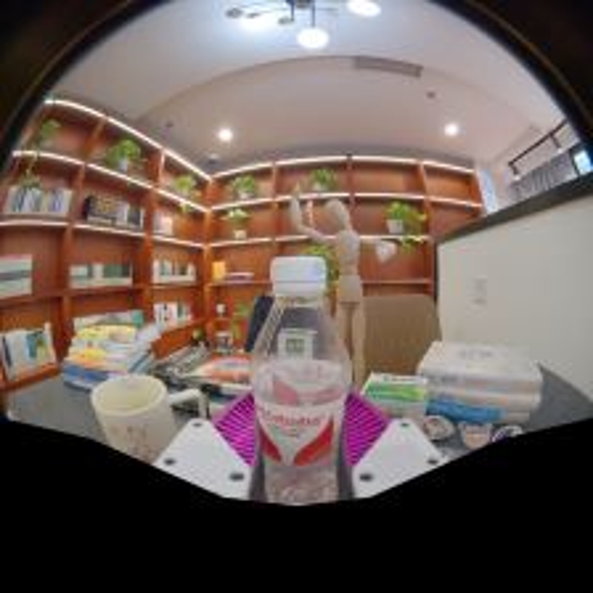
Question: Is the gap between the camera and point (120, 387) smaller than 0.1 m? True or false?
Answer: False.

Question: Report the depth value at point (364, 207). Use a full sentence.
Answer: The distance from the camera to point (364, 207) is 2.20 m.

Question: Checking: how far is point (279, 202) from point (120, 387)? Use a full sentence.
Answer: The distance from point (279, 202) to point (120, 387) is 2.39 m.

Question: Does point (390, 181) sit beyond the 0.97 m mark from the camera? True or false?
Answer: True.

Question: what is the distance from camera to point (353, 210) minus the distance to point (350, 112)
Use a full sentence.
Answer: Along the optical axis, point (353, 210) is offset behind point (350, 112) by 0.61 m.

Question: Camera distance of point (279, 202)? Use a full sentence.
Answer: In camera coordinates, point (279, 202) has a depth of 2.31 m.

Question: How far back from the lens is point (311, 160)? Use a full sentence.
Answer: By my estimate, point (311, 160) is 2.12 m from the camera.

